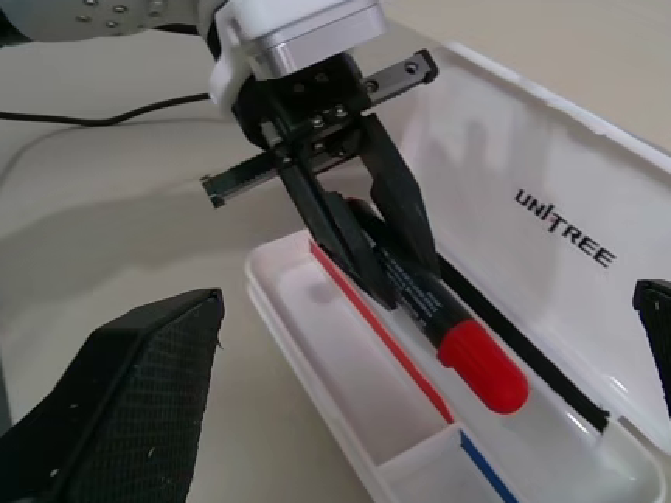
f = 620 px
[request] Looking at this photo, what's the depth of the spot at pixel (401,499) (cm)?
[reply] Looks like 21.8 cm.
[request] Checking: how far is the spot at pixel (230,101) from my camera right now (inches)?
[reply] The spot at pixel (230,101) sits about 10.1 in away.
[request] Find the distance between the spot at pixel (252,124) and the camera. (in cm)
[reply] The depth is 25.1 cm.
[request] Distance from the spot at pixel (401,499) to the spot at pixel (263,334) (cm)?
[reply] Close to 10.3 cm.
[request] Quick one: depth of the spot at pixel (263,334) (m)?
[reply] Roughly 0.288 m.
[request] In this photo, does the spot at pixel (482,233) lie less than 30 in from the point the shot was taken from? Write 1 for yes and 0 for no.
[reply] 1
